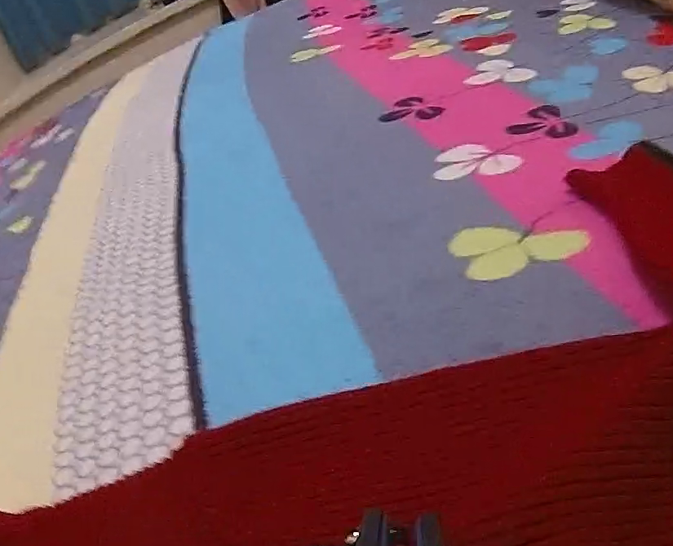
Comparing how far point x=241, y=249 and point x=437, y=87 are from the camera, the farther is point x=437, y=87.
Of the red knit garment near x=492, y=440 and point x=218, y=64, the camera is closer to the red knit garment near x=492, y=440.
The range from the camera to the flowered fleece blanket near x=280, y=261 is 41.3 cm.
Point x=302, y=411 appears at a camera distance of 27.1 cm.
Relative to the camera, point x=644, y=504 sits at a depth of 16.6 cm.
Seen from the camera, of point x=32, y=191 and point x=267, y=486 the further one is point x=32, y=191.
